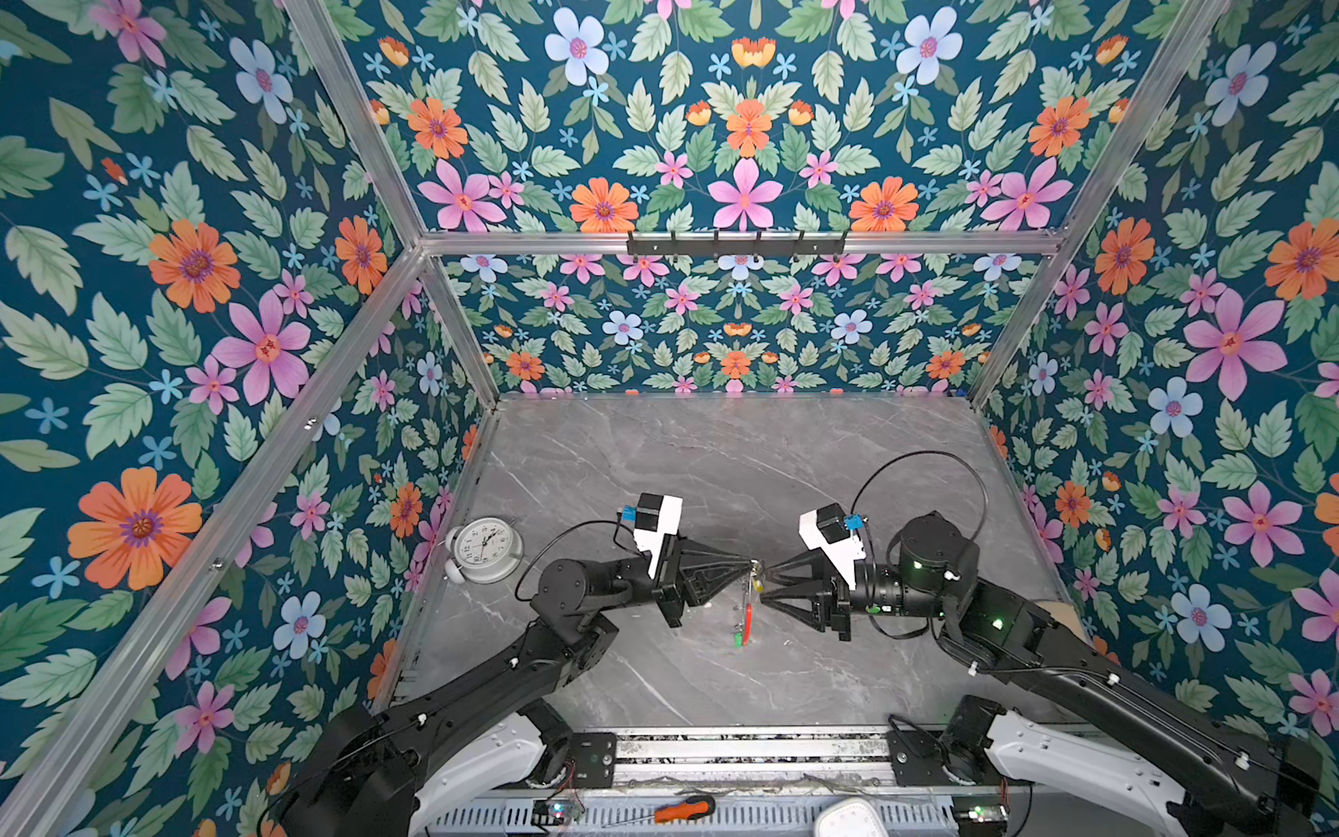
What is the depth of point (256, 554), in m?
0.647
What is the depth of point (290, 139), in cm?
68.9
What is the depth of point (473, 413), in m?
1.221
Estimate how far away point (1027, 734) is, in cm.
61.4
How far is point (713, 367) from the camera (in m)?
1.212
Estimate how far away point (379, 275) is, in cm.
86.9
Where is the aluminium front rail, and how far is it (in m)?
(820, 761), 0.763 m
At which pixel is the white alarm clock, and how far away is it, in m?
(480, 550), 0.927 m
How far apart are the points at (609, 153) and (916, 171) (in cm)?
51.2
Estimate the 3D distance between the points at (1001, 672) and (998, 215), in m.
0.800
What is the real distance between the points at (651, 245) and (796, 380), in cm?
48.8
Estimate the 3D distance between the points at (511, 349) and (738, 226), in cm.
58.2
